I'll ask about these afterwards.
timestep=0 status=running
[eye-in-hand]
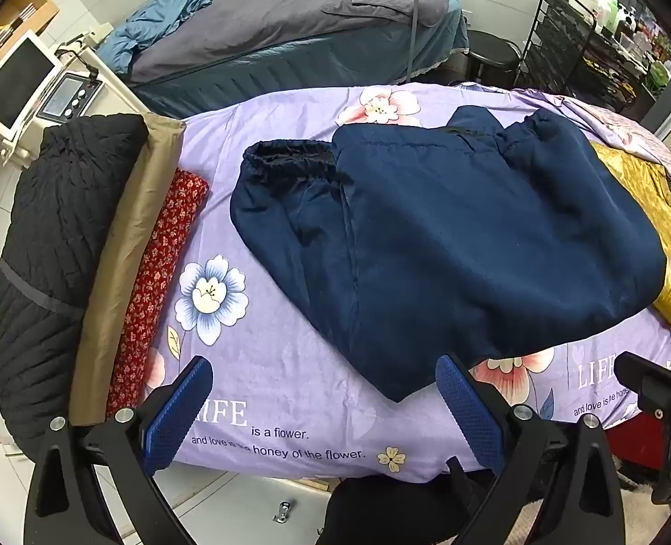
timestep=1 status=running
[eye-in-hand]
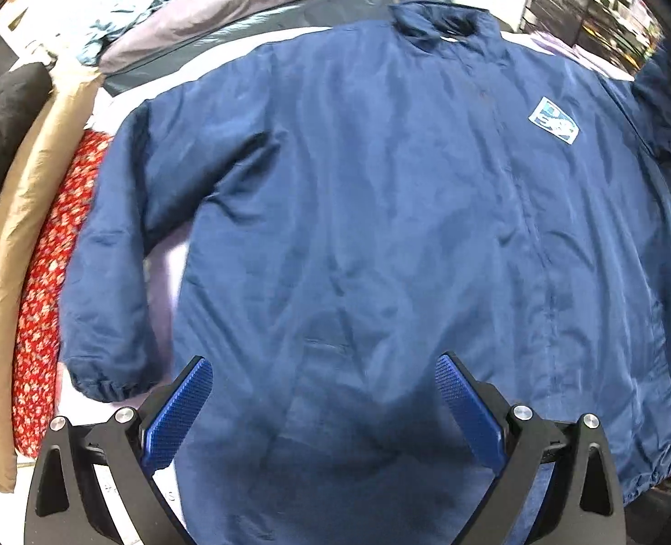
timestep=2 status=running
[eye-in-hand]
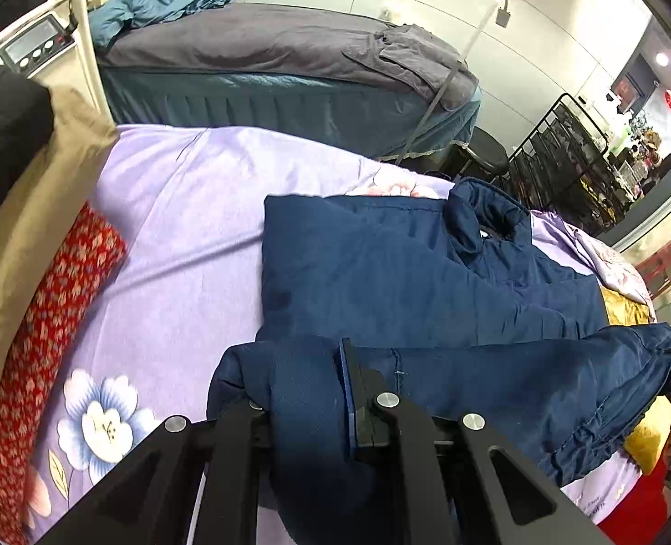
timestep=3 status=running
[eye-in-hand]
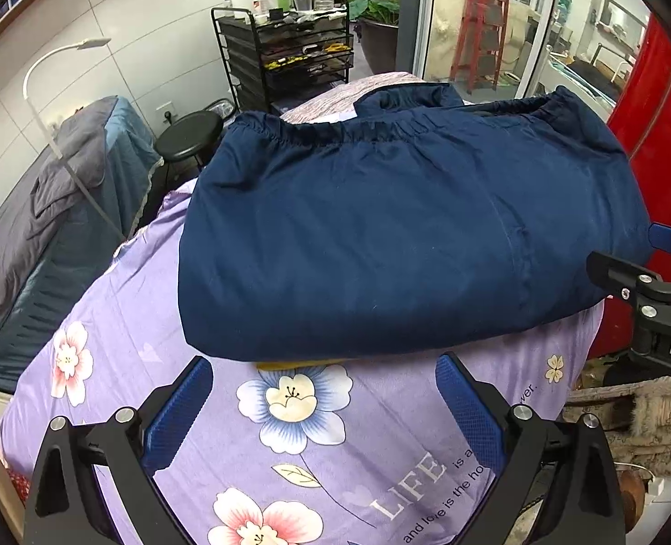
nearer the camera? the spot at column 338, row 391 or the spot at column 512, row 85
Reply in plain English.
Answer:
The spot at column 338, row 391, by the look of it.
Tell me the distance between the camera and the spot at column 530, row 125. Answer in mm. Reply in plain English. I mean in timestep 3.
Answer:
It's 249 millimeters away.
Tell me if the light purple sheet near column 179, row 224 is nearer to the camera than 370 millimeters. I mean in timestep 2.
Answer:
Yes.
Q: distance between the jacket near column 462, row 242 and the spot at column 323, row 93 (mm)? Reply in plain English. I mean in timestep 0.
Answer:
Looks like 406 millimeters.
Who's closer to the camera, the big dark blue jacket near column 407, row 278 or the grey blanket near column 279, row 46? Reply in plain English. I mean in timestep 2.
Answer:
The big dark blue jacket is closer to the camera.
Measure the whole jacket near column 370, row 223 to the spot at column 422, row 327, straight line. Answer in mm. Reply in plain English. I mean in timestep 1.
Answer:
They're about 79 millimeters apart.
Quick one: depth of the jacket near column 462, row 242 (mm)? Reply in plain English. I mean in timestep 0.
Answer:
Looks like 161 millimeters.
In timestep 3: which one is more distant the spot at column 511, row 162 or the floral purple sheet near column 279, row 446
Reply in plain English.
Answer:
It's the floral purple sheet near column 279, row 446.
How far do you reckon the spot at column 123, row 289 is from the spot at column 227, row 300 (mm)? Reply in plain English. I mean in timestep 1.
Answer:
Best guess: 83 millimeters.
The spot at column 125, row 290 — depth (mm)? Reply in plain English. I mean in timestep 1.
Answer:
162 millimeters from the camera.
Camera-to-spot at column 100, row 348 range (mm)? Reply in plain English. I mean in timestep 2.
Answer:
Somewhere near 202 millimeters.
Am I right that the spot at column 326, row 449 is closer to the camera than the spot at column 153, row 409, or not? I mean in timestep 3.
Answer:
No.
